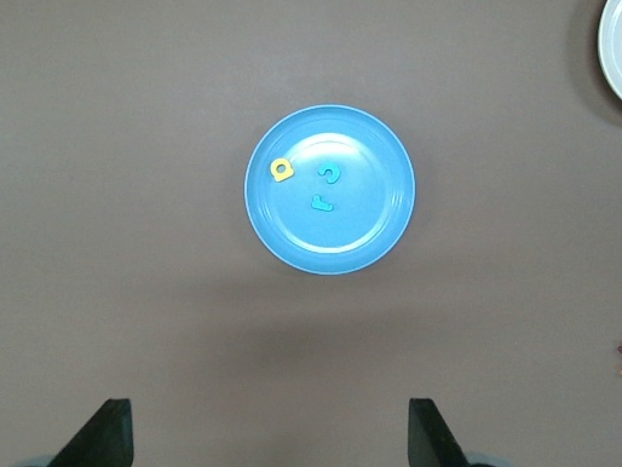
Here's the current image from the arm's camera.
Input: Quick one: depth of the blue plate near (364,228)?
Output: 56.7 cm
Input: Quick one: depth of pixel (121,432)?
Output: 14.2 cm
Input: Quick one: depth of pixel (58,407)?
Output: 60.4 cm
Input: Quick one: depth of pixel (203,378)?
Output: 59.9 cm
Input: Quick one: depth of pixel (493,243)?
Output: 57.8 cm
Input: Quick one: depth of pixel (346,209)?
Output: 56.5 cm
